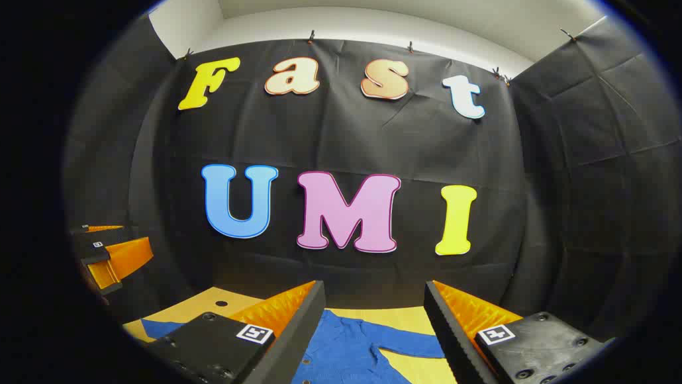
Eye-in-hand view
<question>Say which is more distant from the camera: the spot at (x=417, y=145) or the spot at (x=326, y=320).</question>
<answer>spot at (x=417, y=145)</answer>
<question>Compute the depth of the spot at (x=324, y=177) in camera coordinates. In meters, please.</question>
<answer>0.752</answer>
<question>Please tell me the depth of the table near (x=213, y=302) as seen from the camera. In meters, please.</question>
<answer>0.645</answer>
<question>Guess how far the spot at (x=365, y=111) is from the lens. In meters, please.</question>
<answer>0.762</answer>
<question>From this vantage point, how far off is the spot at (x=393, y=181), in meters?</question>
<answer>0.741</answer>
